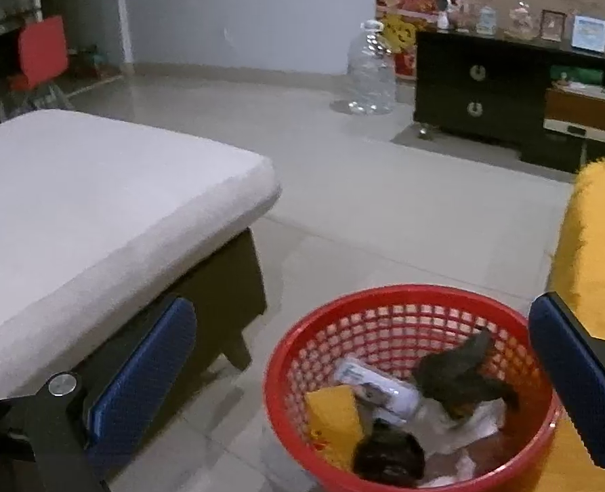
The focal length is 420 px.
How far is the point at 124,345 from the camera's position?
0.084m

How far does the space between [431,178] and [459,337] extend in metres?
1.060

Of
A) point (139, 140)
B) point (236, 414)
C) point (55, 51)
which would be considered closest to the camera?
point (139, 140)

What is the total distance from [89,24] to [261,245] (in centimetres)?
370.1

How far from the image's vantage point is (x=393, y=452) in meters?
0.268

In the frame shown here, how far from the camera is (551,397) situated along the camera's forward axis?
0.229m

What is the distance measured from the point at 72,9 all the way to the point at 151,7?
1.516 metres

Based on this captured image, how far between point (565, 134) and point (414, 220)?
2.341ft

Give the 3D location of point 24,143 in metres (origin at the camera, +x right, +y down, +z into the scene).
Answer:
(-0.556, -0.174, 0.677)

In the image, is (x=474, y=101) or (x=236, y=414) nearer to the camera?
(x=236, y=414)

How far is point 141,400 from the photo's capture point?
0.266 feet

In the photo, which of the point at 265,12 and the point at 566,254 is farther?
the point at 265,12

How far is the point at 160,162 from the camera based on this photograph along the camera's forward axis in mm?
557

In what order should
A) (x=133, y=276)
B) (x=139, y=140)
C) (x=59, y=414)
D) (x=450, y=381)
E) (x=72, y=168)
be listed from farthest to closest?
(x=139, y=140), (x=72, y=168), (x=133, y=276), (x=450, y=381), (x=59, y=414)

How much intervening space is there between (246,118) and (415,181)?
3.306 ft

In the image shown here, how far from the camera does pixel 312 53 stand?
220.0 centimetres

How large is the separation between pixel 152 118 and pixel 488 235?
1.840 metres

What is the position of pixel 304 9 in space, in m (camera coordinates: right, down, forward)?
(-0.019, -1.301, 2.071)

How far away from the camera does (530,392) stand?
271 mm

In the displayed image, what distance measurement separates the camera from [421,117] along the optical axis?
59.51 inches

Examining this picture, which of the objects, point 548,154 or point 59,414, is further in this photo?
point 548,154

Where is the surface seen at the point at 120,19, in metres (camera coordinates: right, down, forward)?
(-1.666, -1.882, 3.035)

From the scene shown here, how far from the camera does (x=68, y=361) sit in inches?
14.79
